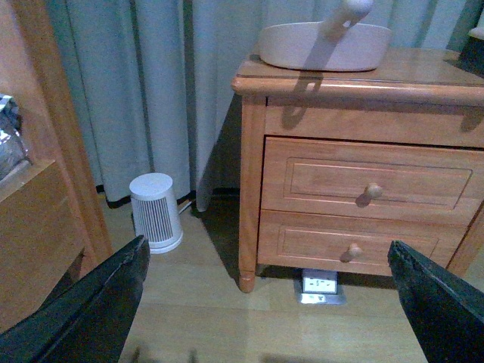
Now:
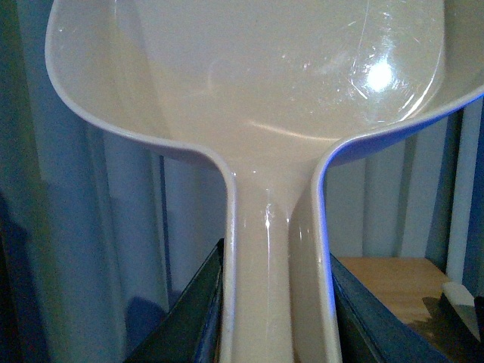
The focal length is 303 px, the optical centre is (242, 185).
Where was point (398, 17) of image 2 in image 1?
out of view
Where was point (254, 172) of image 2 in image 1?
out of view
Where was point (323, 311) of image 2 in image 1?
moved
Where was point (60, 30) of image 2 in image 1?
out of view
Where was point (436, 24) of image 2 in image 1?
out of view
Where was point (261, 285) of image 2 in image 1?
moved
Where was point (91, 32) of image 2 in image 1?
out of view
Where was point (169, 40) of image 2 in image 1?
out of view
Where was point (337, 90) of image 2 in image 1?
out of view
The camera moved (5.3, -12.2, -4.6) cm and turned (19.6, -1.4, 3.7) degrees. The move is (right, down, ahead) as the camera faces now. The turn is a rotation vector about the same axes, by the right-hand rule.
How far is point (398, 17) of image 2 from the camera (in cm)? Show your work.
Match in image 1: out of view, so can't triangulate
Depth ≈ 17.5 cm
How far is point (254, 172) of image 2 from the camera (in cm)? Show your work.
Match in image 1: out of view, so can't triangulate
Depth ≈ 10.5 cm
